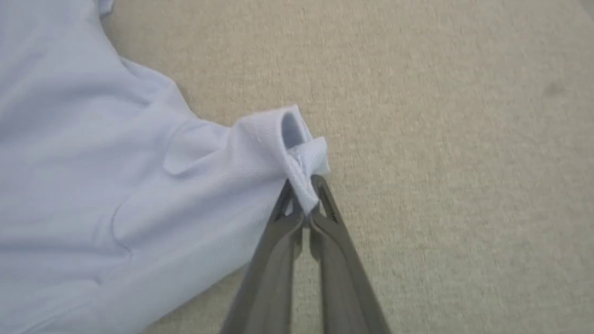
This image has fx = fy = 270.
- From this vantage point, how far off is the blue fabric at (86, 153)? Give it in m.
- Around 0.155 m.
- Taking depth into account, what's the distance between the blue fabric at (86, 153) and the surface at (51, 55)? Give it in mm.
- 74 mm or so.
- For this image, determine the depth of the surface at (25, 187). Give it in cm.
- 15.0 cm, roughly.
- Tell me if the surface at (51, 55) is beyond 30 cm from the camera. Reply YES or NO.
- NO.
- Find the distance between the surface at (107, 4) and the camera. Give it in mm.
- Maybe 230 mm.
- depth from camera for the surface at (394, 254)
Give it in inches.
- Looks like 5.9 in.
